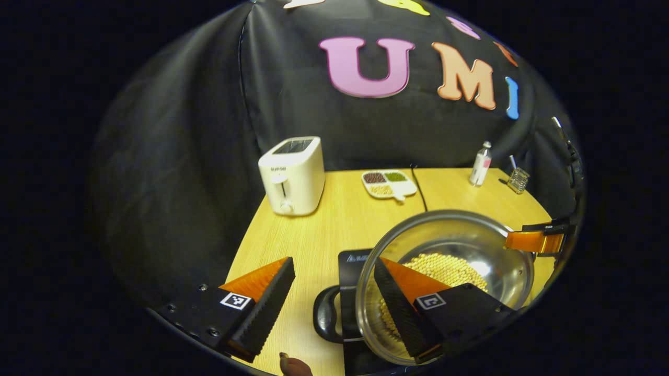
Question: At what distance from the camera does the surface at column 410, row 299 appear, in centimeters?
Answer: 7.3 cm

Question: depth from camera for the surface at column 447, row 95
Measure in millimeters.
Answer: 406 mm

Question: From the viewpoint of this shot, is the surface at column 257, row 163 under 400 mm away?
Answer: no

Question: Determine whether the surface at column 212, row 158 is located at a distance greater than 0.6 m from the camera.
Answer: no

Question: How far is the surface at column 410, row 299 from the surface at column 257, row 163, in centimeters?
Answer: 73.3 cm

